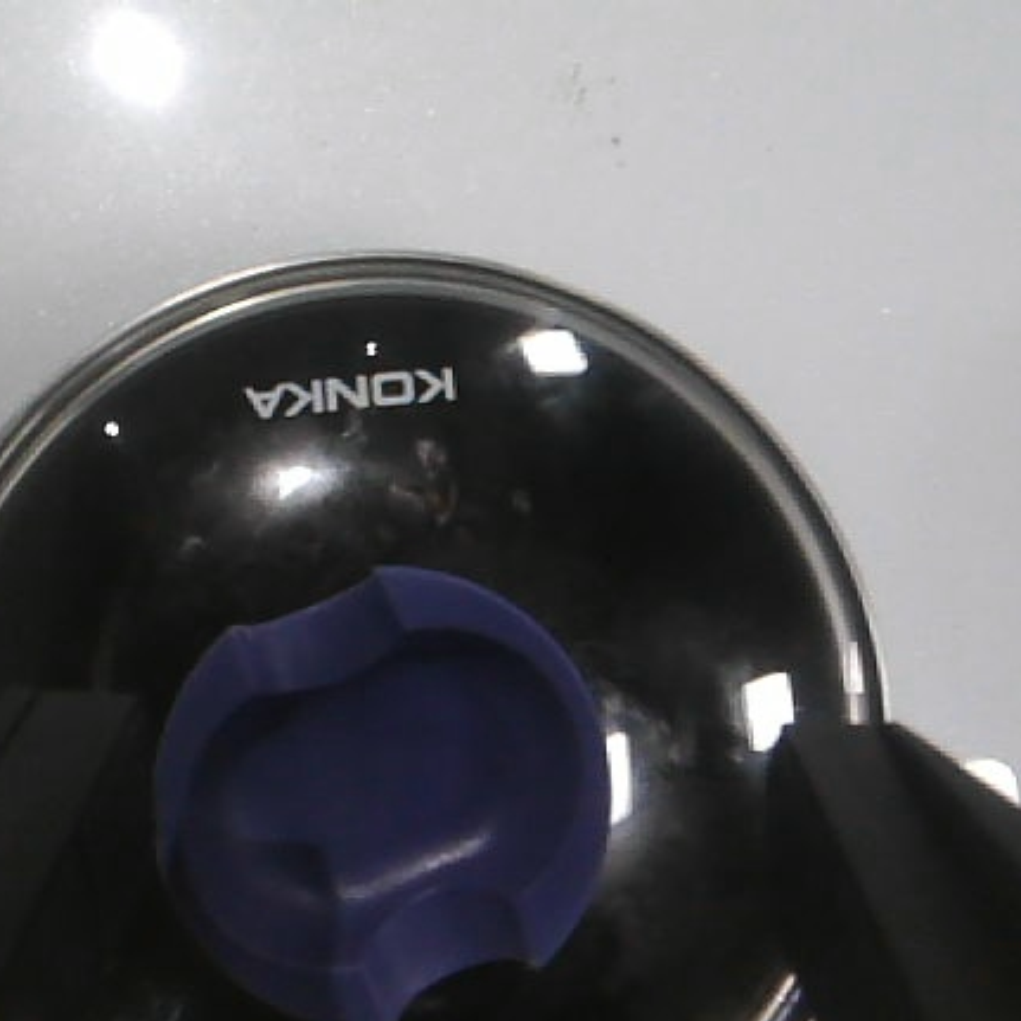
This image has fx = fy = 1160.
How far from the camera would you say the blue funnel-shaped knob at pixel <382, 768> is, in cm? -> Approx. 15.9 cm
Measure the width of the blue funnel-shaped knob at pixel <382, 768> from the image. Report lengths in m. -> Approx. 0.060 m
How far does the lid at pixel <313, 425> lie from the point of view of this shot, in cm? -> Approx. 19.8 cm
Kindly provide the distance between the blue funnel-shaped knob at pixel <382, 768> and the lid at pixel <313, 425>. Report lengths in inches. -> Approx. 2.6 in
